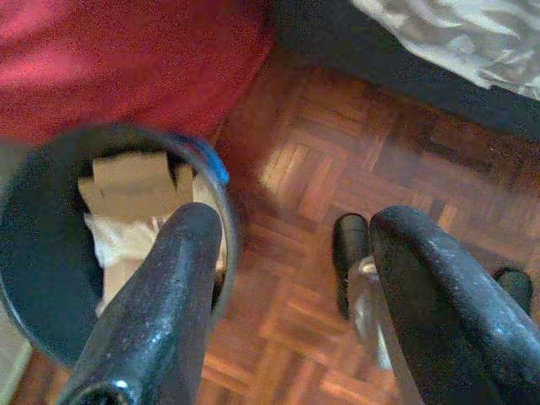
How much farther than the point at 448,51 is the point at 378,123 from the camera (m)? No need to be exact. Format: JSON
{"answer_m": 0.22}
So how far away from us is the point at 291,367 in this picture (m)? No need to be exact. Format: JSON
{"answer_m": 0.65}
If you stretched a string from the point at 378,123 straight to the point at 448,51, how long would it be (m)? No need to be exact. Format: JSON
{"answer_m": 0.22}
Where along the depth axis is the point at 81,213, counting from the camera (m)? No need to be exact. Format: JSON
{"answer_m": 0.49}
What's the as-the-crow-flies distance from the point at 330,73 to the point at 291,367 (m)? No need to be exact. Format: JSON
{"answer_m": 0.57}
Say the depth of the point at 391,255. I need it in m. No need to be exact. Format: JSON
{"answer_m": 0.09}
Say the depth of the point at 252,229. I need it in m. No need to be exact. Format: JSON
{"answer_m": 0.66}
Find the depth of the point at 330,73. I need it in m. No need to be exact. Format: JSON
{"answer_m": 0.64}
